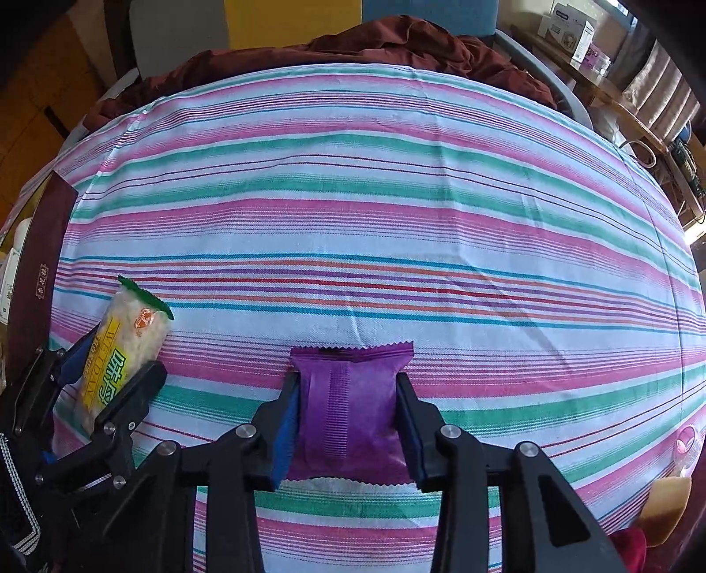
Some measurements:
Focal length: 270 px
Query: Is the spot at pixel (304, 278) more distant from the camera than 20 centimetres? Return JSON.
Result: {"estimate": false}
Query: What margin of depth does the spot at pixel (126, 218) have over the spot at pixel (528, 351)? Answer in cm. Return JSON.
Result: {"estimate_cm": 3.0}
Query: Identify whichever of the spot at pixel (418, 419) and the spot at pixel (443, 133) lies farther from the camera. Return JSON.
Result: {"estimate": "spot at pixel (443, 133)"}
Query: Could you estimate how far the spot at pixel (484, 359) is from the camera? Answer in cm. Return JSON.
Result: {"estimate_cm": 12.6}
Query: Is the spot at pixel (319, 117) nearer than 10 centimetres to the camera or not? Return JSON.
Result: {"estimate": false}
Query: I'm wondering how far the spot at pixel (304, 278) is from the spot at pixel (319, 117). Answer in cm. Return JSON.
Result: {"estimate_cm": 14.4}
